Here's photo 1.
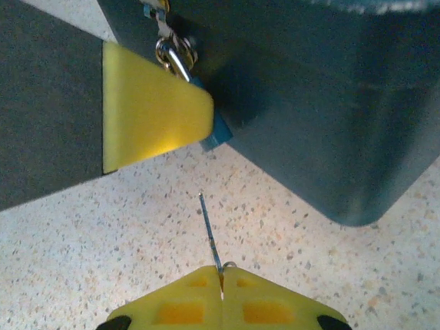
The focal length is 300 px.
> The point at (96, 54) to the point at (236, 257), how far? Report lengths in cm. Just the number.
13
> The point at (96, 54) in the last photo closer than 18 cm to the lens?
yes
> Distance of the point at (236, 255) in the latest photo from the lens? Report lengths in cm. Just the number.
17
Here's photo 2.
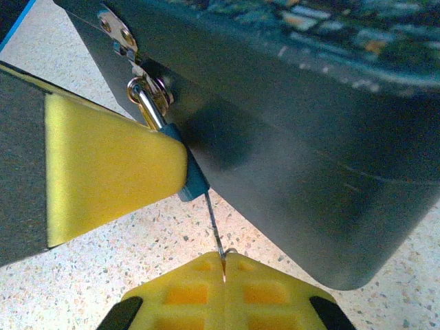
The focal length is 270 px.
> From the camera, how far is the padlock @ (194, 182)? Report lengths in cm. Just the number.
10
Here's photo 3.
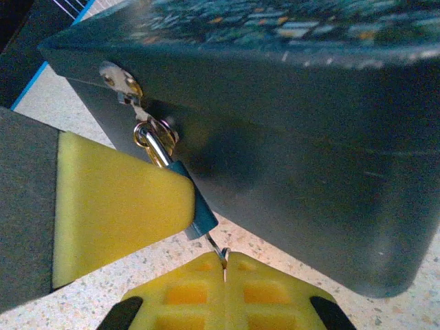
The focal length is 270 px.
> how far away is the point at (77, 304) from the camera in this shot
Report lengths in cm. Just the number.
20
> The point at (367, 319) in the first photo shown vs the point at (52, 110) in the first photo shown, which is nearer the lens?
point at (52, 110) in the first photo shown
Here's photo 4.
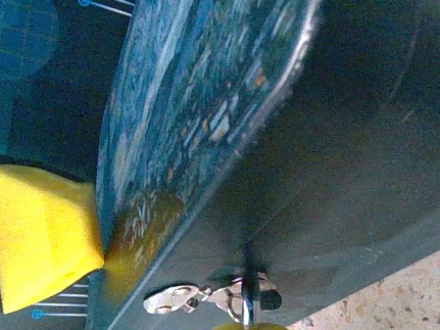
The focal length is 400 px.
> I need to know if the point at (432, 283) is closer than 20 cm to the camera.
yes
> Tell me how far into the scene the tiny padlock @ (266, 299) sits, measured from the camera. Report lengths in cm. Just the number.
10
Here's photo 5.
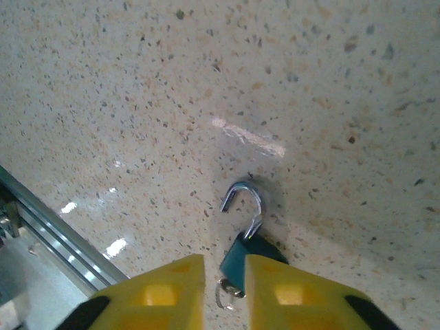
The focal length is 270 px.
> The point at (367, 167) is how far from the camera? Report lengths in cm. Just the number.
8
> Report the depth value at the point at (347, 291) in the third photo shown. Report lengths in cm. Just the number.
12
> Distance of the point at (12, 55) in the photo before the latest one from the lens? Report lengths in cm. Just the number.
67
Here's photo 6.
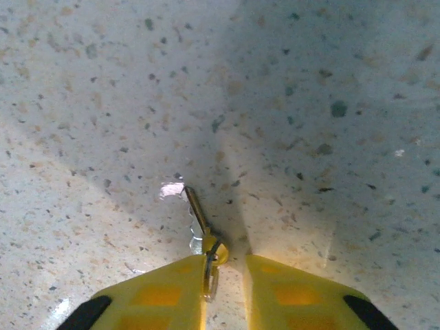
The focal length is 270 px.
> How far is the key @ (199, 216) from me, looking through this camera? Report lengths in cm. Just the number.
8
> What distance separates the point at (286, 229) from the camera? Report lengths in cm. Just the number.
8
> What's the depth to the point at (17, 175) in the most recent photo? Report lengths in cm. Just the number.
10
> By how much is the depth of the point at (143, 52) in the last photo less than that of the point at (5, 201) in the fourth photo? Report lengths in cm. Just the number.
9
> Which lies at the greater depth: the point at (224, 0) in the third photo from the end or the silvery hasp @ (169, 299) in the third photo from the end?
silvery hasp @ (169, 299) in the third photo from the end
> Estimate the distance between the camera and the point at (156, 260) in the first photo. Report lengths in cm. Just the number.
19
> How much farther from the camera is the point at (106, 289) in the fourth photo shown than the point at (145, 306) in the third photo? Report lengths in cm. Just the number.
7
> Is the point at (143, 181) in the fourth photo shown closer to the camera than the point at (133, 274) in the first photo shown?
yes
